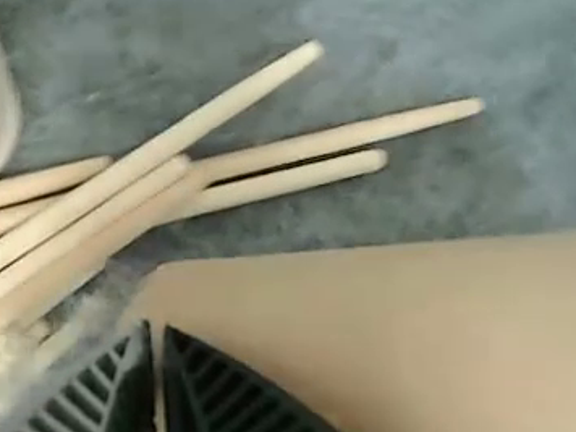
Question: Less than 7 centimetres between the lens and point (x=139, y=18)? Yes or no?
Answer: no

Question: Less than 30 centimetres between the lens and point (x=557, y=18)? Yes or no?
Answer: yes

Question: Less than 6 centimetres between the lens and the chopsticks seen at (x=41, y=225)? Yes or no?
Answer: no

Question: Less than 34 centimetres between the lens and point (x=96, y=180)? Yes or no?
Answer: yes

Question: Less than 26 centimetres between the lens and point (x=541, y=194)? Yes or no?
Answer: yes

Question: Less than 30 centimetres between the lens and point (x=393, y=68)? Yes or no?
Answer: yes

